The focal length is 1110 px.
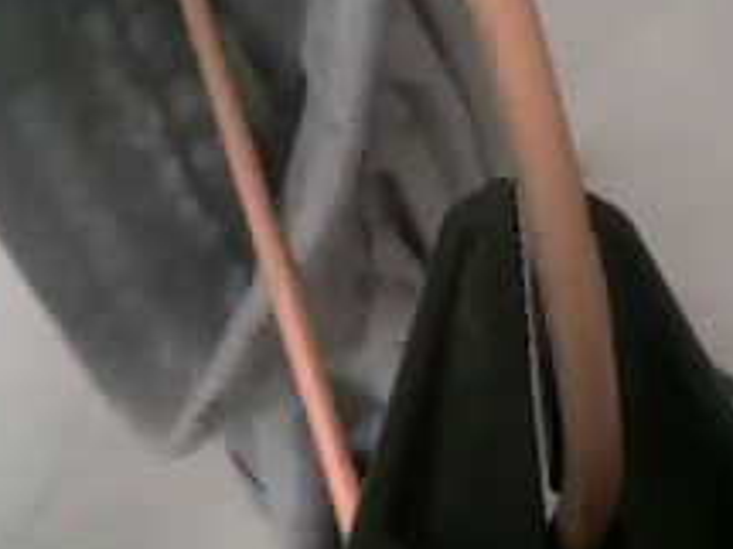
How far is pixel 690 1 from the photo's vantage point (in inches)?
52.64

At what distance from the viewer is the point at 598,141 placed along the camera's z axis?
49.66 inches

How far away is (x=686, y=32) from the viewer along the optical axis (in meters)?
1.317

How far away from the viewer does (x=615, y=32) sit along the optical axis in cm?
133.1

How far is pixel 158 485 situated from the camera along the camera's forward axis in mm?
1158
